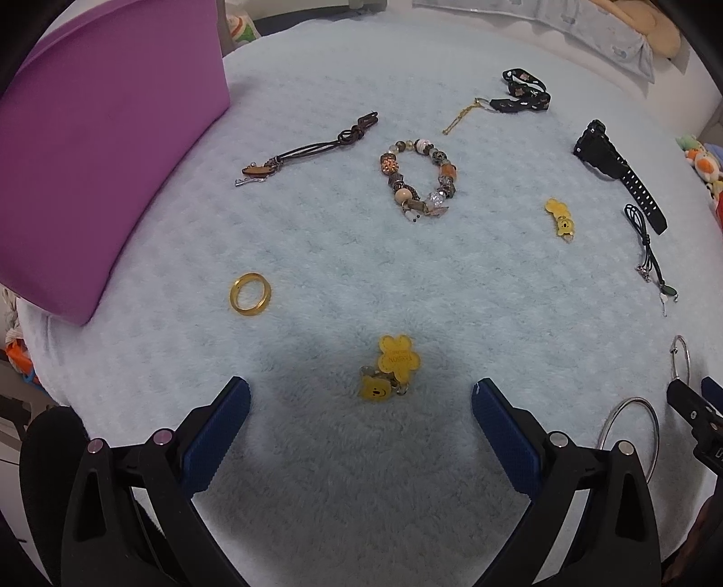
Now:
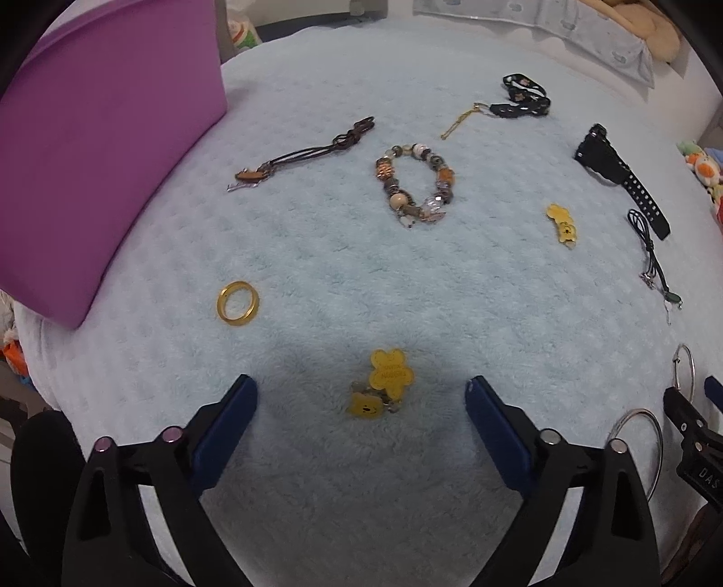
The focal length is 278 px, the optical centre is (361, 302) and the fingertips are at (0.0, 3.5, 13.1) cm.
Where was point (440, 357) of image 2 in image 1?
[444, 344]
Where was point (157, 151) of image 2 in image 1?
[163, 147]
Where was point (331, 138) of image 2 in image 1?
[336, 134]
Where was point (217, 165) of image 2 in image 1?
[224, 161]
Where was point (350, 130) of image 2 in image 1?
[354, 126]
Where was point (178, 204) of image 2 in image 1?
[186, 200]
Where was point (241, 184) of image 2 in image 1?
[248, 178]
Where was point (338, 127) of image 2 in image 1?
[341, 123]
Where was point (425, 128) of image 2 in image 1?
[427, 124]
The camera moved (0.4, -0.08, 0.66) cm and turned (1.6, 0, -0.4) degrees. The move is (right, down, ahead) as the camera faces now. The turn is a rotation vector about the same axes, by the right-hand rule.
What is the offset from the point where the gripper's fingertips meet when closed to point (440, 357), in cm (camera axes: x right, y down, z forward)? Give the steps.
In image 1: (444, 344)
Lens distortion: small
Corrected for the turn = (444, 344) rotated by (-1.6, 0, 0.4) degrees = (444, 353)
Parallax in x = 444 - 440 = 4 px, too small to triangulate
Estimated depth ≈ 11.0 cm
Right of the camera ≈ 3.3 cm
Down from the camera ≈ 2.3 cm
Offset = (right, down, depth) - fingertips = (3.3, 2.3, 11.0) - (0.0, 3.5, 13.1) = (3.3, -1.2, -2.1) cm
Is that point where the fingertips would close? maybe
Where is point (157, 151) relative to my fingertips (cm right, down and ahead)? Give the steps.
In image 1: (163, 147)
Lens distortion: too large to triangulate
Estimated depth ≈ 16.1 cm
Right of the camera ≈ -17.3 cm
Down from the camera ≈ -12.8 cm
Offset = (right, down, depth) - fingertips = (-17.3, -12.8, 16.1) - (0.0, 3.5, 13.1) = (-17.3, -16.3, 3.0) cm
Is that point where the fingertips would close? no
